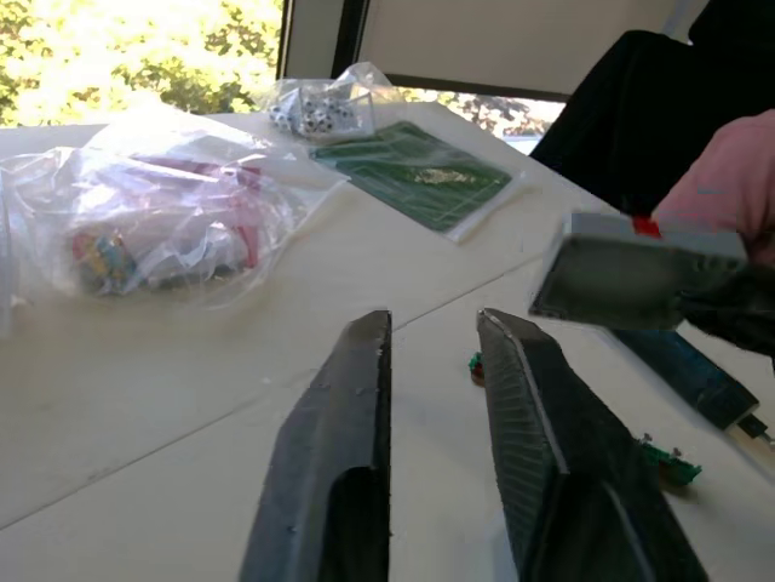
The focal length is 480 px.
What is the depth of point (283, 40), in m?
0.750
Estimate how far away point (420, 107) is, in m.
0.784
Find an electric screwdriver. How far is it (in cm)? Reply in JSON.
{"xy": [684, 372], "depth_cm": 39.5}
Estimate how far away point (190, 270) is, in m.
0.327
